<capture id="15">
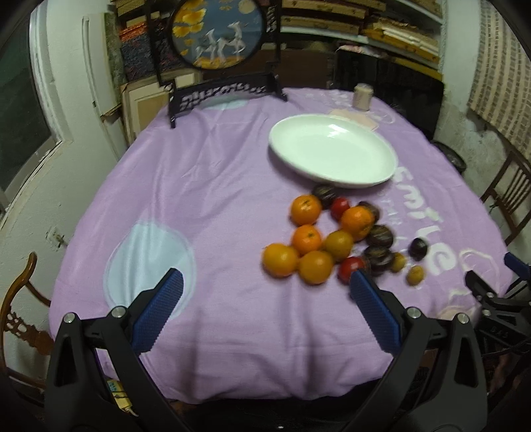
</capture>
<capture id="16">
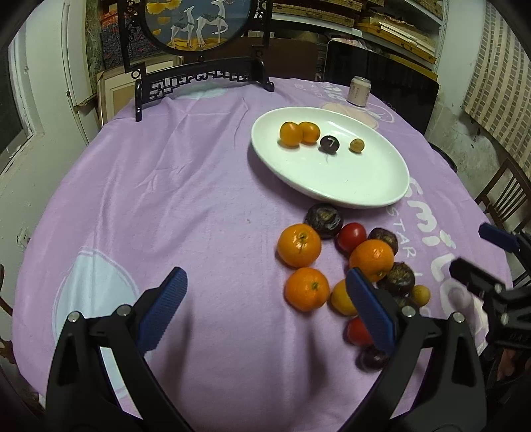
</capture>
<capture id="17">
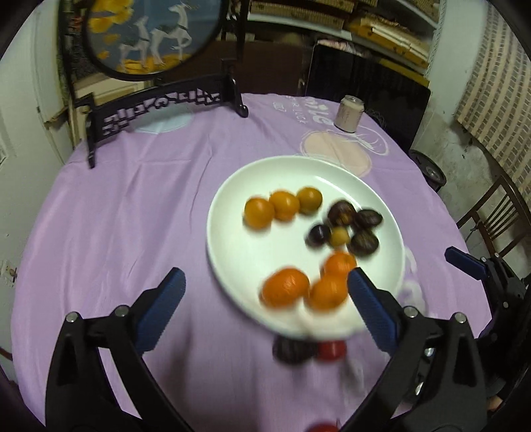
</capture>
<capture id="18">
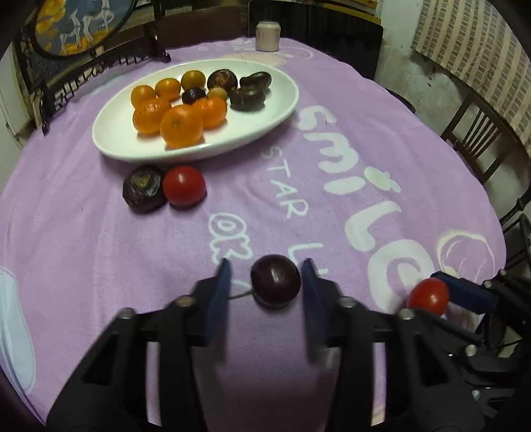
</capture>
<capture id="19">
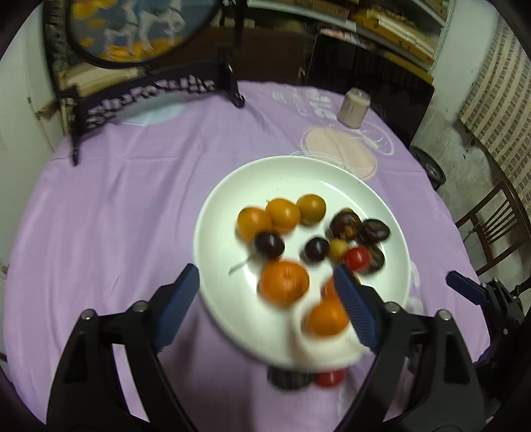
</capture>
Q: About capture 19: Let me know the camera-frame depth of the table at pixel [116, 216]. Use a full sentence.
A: The camera sees the table at pixel [116, 216] at a depth of 8.3 in.
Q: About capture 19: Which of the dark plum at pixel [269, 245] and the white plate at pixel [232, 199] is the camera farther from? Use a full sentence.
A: Of the pair the dark plum at pixel [269, 245] and the white plate at pixel [232, 199], the one farther out is the white plate.
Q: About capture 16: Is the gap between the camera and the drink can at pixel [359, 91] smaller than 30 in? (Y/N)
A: Y
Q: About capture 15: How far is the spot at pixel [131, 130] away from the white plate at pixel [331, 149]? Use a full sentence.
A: A string stretched from the spot at pixel [131, 130] to the white plate at pixel [331, 149] would measure 58.7 in.
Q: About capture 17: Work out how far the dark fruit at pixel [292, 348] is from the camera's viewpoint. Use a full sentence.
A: The camera sees the dark fruit at pixel [292, 348] at a depth of 6.2 in.
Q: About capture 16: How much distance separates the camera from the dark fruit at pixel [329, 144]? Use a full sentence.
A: The picture puts the dark fruit at pixel [329, 144] at a depth of 11.5 in.
